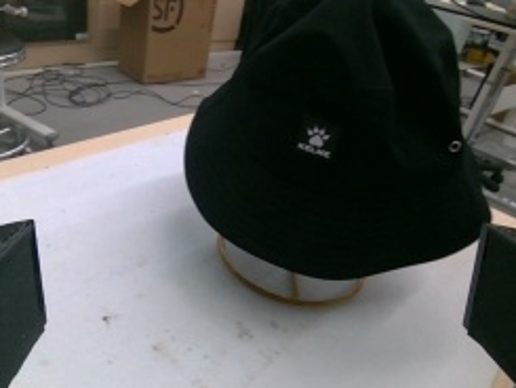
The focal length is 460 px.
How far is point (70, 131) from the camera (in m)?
2.10
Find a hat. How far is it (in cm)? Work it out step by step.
Position in the image: (331, 169)
Endpoints: (185, 163), (457, 106)
Size in pixels = √((457 − 185)² + (163 − 106)²) = 278 px
Real size ≈ 21.8 cm
Depth = focal length × real size / size in pixels = 460 × 21.8 / 278 = 36.1 cm
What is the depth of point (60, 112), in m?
2.25
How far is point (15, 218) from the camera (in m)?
0.47
